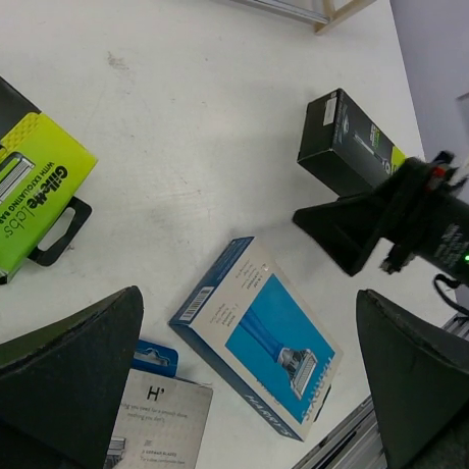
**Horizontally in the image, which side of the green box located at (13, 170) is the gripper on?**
right

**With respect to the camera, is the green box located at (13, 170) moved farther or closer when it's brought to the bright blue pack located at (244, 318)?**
farther

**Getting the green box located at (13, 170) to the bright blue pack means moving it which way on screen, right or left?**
right

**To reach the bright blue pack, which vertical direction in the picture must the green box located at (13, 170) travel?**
down

